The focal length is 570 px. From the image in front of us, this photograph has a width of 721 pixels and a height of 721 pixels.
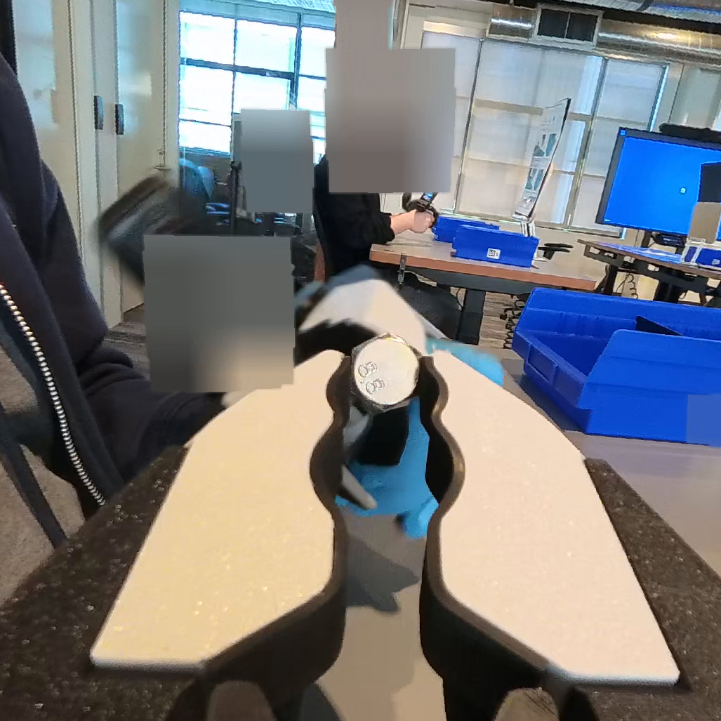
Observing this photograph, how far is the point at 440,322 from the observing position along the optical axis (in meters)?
1.971

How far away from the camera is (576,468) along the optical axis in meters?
0.092

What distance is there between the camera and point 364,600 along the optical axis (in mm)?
266

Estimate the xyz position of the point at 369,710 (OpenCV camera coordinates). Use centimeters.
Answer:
(0.4, 13.6, 20.8)

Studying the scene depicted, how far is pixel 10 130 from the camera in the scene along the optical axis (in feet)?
1.096

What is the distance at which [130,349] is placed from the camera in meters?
3.034

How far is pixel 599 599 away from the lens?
6.9 cm

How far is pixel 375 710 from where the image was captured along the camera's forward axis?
209 millimetres

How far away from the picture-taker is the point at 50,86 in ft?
8.978

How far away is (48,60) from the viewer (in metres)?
2.722
